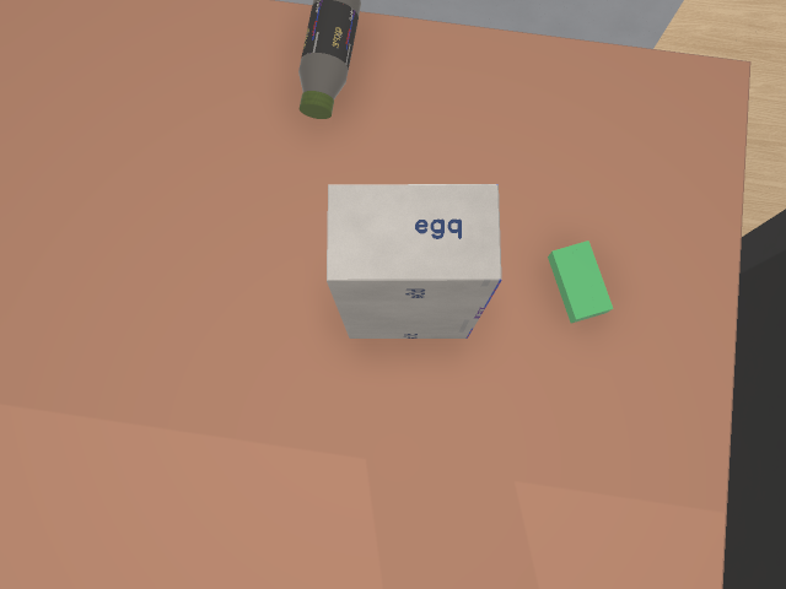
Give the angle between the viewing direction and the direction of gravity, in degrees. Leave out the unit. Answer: 12
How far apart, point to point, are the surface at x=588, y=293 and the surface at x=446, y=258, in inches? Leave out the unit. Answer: 9.8
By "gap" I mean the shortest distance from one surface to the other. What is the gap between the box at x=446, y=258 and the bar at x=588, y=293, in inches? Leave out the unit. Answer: 3.0
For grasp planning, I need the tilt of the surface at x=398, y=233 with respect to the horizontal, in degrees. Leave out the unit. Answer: 0
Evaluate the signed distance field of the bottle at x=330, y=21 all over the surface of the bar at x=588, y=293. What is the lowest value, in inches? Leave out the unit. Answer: 9.2
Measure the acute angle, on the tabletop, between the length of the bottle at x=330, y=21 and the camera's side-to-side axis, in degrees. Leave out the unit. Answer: 81
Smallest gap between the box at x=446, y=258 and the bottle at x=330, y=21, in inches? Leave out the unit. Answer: 5.7
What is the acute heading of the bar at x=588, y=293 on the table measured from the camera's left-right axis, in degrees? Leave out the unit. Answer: 74
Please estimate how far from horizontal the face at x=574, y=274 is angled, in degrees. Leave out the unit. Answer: 0
